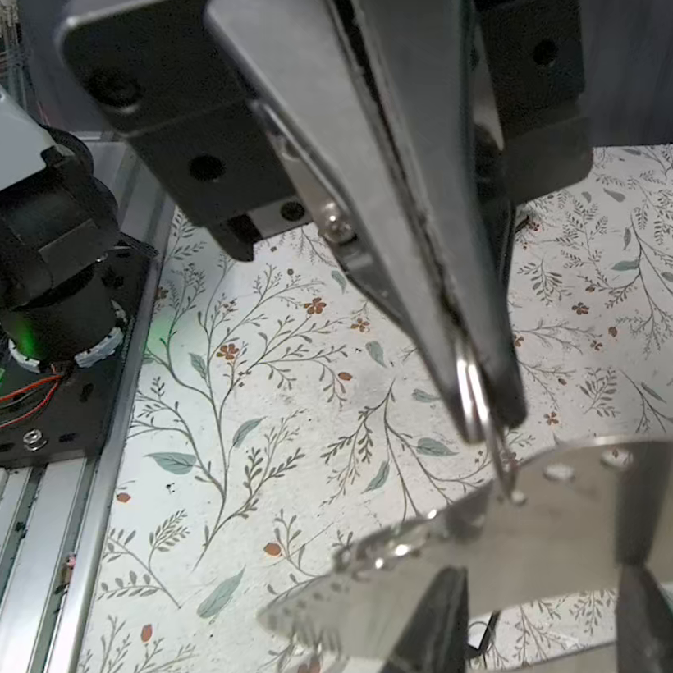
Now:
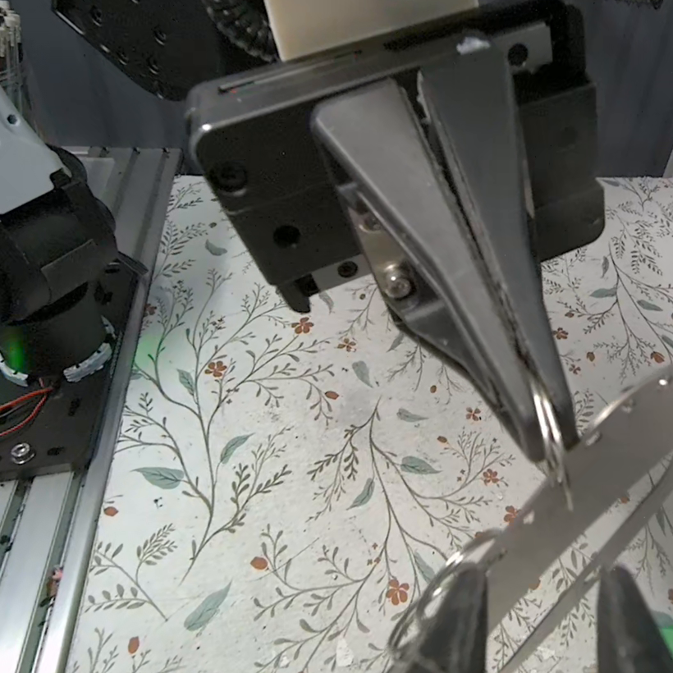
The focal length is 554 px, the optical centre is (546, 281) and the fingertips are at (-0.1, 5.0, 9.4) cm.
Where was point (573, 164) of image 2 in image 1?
[553, 86]
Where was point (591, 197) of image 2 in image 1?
[574, 126]
